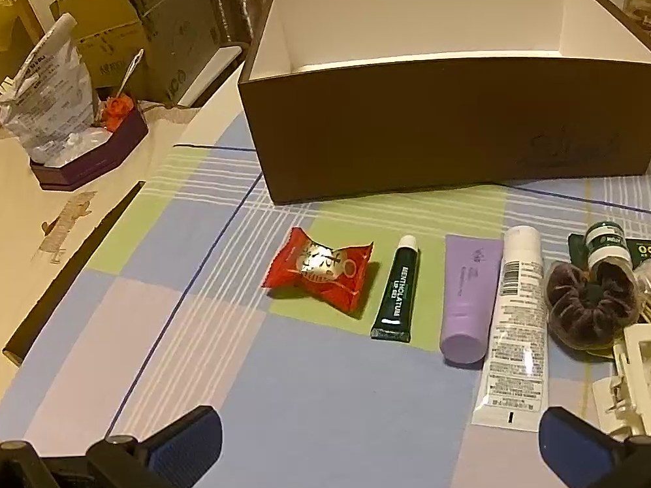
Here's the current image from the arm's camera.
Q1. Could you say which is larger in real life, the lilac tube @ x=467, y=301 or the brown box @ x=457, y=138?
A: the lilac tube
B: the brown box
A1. B: the brown box

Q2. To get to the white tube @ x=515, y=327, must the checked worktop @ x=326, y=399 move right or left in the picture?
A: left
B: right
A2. B: right

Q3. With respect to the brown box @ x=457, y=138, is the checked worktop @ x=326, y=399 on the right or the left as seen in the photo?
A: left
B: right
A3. A: left

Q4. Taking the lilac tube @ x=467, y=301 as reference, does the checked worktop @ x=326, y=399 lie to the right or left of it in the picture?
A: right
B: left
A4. B: left

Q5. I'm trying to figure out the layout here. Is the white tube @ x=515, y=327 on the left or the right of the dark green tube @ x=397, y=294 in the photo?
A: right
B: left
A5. A: right

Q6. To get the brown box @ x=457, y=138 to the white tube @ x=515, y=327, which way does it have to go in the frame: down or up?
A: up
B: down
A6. B: down

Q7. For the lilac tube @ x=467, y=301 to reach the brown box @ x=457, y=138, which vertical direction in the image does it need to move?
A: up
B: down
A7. A: up

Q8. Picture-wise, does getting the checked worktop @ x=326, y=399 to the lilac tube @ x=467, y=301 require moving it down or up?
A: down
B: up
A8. B: up

